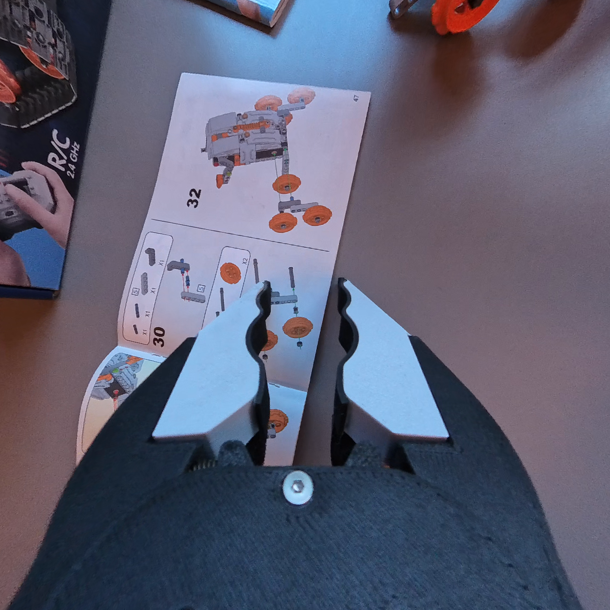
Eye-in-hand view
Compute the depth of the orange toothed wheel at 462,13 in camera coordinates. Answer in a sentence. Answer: It's 0.142 metres away.
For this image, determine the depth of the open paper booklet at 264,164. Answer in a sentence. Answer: I'd estimate 0.163 metres.
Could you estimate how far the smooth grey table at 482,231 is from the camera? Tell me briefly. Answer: 0.148 metres, roughly.
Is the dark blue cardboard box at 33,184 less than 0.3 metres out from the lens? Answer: Yes
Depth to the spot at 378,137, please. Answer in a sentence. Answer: The spot at 378,137 sits about 0.157 metres away.
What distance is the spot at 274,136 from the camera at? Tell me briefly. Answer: 0.163 metres, roughly.
